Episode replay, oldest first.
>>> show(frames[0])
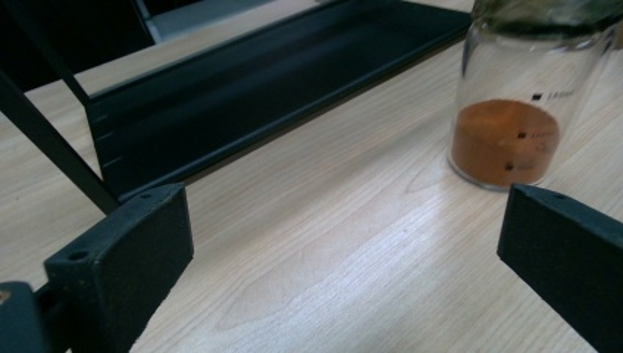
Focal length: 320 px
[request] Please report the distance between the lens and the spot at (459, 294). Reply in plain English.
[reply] The camera is separated from the spot at (459, 294) by 9 centimeters.
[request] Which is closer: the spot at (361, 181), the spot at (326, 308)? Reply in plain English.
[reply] Between the spot at (361, 181) and the spot at (326, 308), the lens is nearest to the spot at (326, 308).
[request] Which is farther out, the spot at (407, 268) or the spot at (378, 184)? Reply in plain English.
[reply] Between the spot at (378, 184) and the spot at (407, 268), the one that lies farther from the camera is the spot at (378, 184).
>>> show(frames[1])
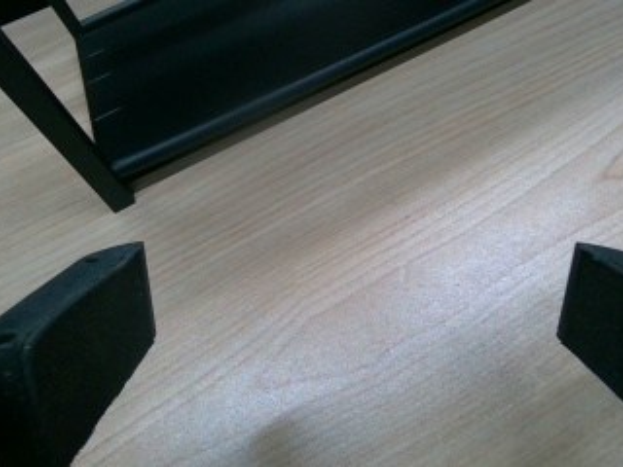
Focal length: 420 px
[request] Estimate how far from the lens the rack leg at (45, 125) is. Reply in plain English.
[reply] Looking through the camera, the rack leg at (45, 125) is about 18 centimeters away.
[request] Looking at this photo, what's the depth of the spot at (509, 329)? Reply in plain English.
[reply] The spot at (509, 329) has a depth from the camera of 14 centimeters.
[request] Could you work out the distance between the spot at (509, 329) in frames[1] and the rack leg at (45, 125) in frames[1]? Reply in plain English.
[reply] The spot at (509, 329) in frames[1] and the rack leg at (45, 125) in frames[1] sit about 20 centimeters from each other.
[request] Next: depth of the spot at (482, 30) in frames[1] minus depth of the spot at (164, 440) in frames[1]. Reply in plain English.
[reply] Taking the spot at (164, 440) in frames[1] as the reference, the spot at (482, 30) in frames[1] is farther away by 10 centimeters.
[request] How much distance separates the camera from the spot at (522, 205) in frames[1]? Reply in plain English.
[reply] The camera depth at the spot at (522, 205) in frames[1] is 17 centimeters.
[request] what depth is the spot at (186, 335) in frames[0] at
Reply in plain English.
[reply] The spot at (186, 335) in frames[0] sits 10 centimeters from the camera.
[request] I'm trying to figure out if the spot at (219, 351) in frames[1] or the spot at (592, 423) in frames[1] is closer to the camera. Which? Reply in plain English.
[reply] Comparing how far the spot at (219, 351) in frames[1] and the spot at (592, 423) in frames[1] are from the camera, the nearer is the spot at (592, 423) in frames[1].
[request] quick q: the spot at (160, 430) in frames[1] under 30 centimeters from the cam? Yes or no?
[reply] yes
